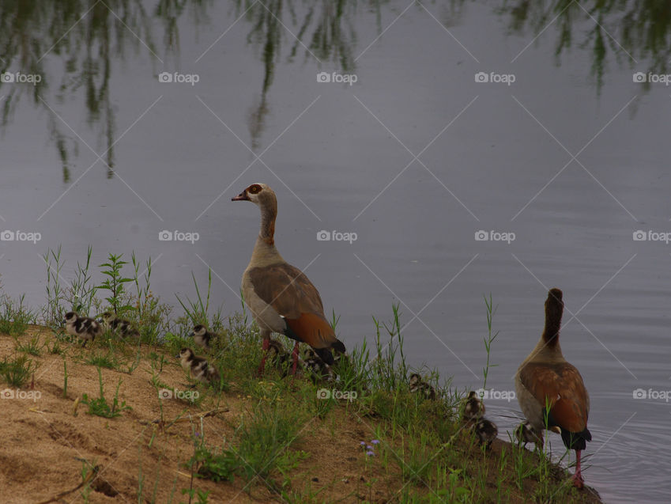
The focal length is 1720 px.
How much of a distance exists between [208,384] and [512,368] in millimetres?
3801

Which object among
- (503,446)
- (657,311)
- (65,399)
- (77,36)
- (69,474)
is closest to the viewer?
(69,474)

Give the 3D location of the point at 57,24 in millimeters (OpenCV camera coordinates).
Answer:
(-5692, -4657, 35237)

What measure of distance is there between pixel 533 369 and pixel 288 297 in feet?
6.77

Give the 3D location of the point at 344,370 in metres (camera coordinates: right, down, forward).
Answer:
(0.08, 0.95, 13.88)

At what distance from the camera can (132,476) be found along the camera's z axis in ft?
29.6

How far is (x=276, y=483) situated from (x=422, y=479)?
144cm

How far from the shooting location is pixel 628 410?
14645 mm

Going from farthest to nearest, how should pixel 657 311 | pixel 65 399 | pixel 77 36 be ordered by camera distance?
pixel 77 36
pixel 657 311
pixel 65 399

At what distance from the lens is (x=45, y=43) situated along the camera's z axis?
32426 mm

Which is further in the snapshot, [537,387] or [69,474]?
[537,387]

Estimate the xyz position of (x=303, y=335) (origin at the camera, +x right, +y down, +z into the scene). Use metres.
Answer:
(-0.25, 0.66, 13.52)

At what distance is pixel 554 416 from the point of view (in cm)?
1251

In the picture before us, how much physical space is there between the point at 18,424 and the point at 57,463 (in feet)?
1.91

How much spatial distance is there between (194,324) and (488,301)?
13.1ft

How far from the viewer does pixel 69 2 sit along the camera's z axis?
38.6 metres

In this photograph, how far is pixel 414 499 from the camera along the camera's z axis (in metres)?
9.99

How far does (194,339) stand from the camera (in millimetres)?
14023

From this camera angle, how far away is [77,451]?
9231mm

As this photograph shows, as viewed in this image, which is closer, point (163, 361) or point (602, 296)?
point (163, 361)

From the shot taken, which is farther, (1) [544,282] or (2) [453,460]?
(1) [544,282]

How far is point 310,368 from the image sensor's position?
14171mm

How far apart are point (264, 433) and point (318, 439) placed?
1.32 metres
